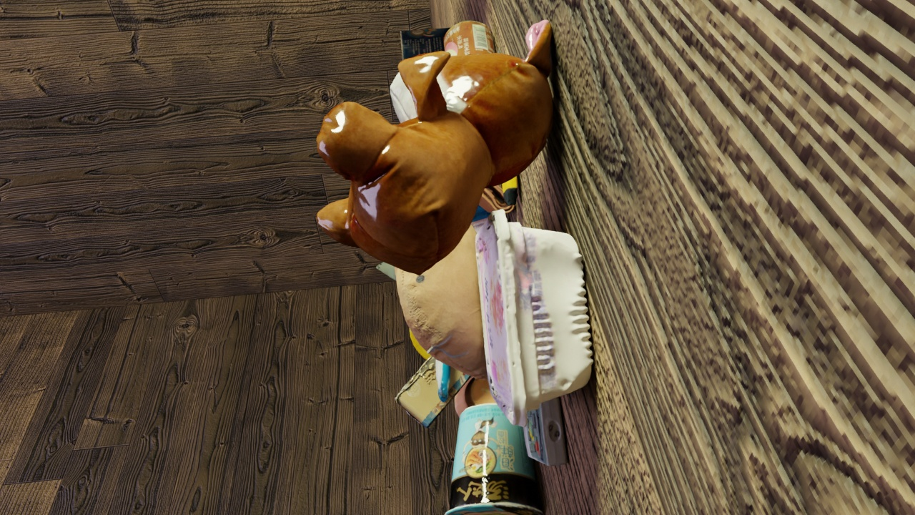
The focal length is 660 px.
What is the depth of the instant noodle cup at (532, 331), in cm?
47.7
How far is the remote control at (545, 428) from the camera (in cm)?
60.0
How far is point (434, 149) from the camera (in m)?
0.379
